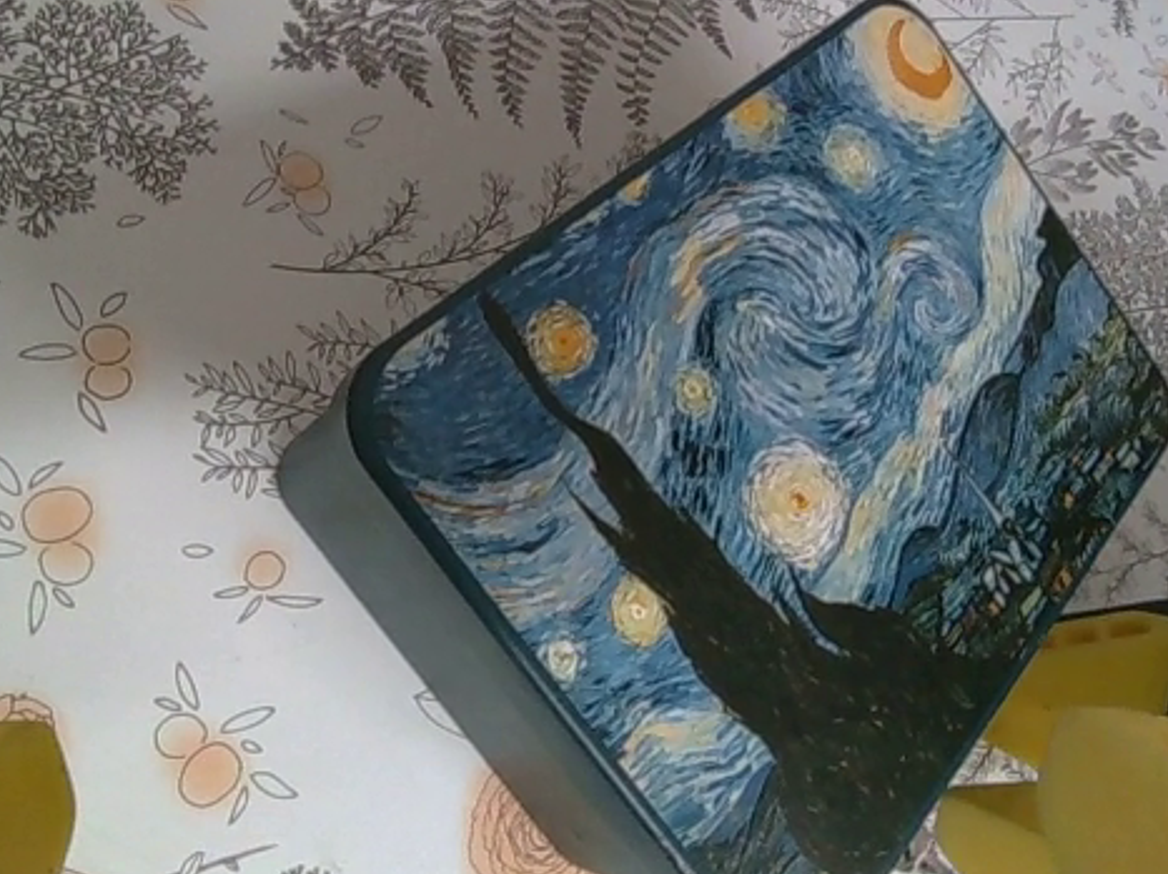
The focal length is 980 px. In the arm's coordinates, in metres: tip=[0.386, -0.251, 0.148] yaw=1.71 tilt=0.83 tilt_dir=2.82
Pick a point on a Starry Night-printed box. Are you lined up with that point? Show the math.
Starry Night-printed box: at (775, 452)
Going straight down, the gripper lands at: (285, 718)
Gap right in the picture ≈ 0.072 m
Gap up in the picture ≈ 0.047 m
Picture right, in the arm's axes = (cos(yaw), sin(yaw)) = (cos(1.71), sin(1.71)) = (-0.139, 0.990)
Picture up, in the arm's axes = (-sin(yaw), cos(yaw)) = (-0.990, -0.139)
Move = gap right × picture right + gap up × picture up = 0.072 × (-0.139, 0.990) + 0.047 × (-0.990, -0.139) = (-0.057, 0.065) m
Target = tip + move = (0.386, -0.251) + (-0.057, 0.065) = (0.329, -0.186) m
Distance to move = √((-0.057)² + 0.065²) = 0.086 m
Lined up (within 0.02 m)? 0.086 ≥ 0.02, so no
